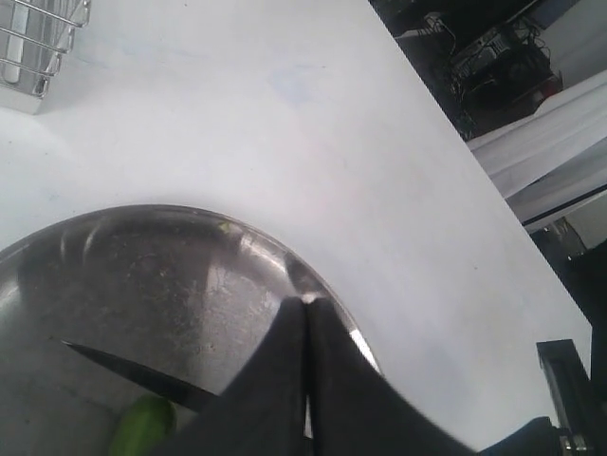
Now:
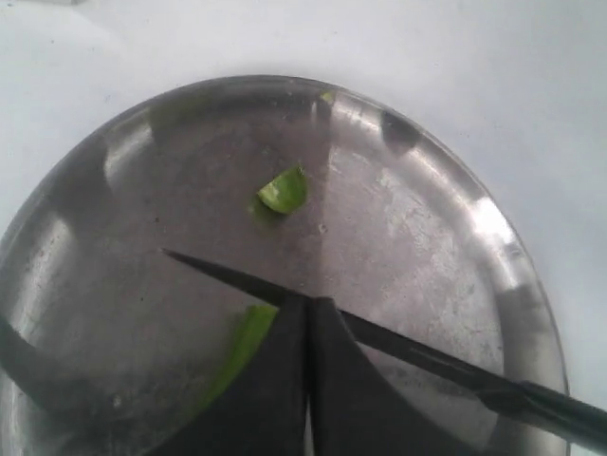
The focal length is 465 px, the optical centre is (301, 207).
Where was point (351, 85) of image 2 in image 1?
[244, 217]
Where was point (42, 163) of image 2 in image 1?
out of view
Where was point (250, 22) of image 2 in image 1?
[161, 155]
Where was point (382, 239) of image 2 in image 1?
hidden
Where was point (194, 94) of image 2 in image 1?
[105, 217]
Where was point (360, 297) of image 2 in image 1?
hidden
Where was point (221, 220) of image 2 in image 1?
[115, 338]
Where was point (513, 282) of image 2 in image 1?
hidden
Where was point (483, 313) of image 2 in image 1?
hidden
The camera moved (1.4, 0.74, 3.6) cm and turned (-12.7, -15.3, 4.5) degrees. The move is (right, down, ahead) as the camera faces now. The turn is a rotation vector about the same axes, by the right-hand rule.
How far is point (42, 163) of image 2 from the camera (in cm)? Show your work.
Same point in image 1: out of view, so can't triangulate
Depth by eye ≈ 18.9 cm
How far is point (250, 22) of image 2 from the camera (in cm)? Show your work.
Same point in image 1: (161, 155)
Lens distortion: small
Corrected for the turn = (161, 155) rotated by (12.7, 15.3, -4.5) degrees = (278, 57)
Shift in y = 57 − 22 = 35 px
Pixels from centre = 57 − 207 = -150 px
Depth = (focal length × move down − pixels from centre × move ahead) ÷ shift = (465 × 0.74 − (-150) × 3.6) ÷ 35 = (344.1 − (-540)) ÷ 35 = 884.1 ÷ 35 = 25.3 cm
